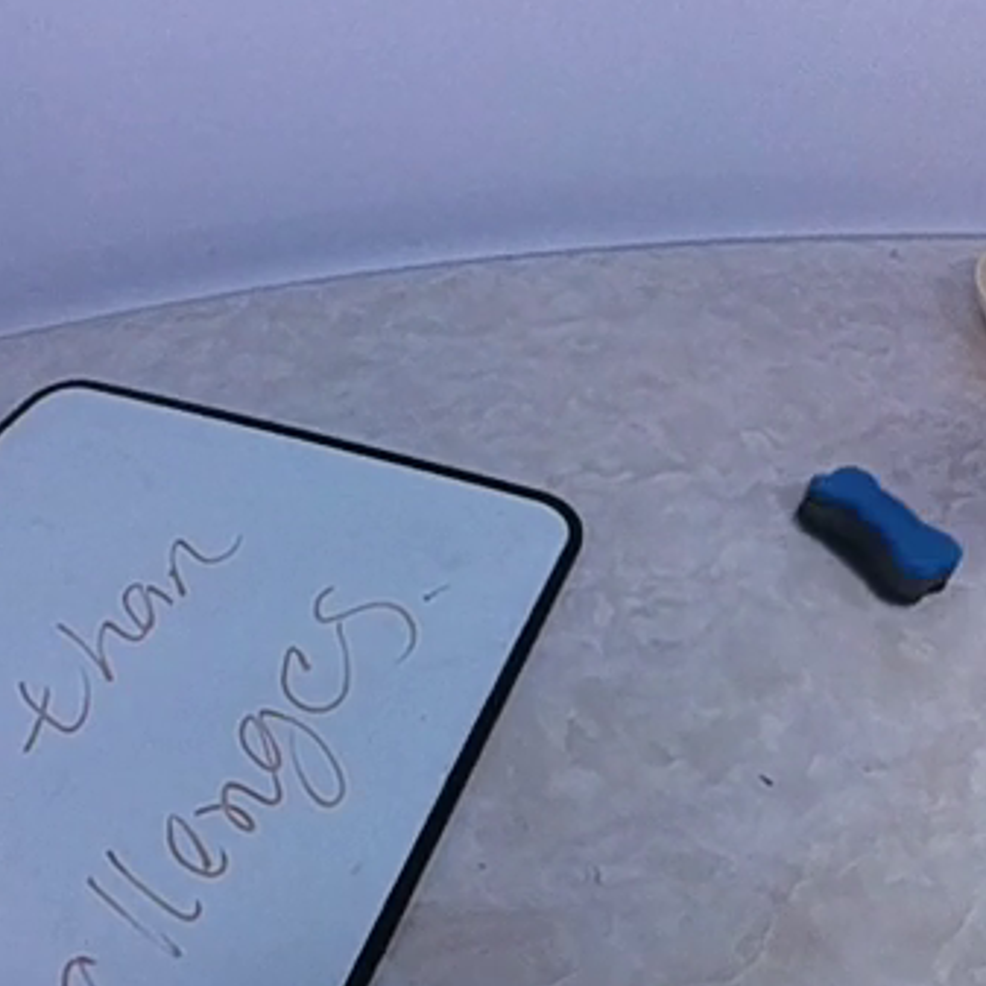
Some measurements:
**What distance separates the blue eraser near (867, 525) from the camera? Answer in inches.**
Approximately 16.5in.

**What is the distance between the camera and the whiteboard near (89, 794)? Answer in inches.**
Approximately 12.9in.

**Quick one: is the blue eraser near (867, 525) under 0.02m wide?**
No.

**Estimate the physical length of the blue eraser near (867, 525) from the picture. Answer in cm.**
Approximately 7.0cm.

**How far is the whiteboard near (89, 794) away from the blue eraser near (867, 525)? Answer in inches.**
Approximately 12.6in.

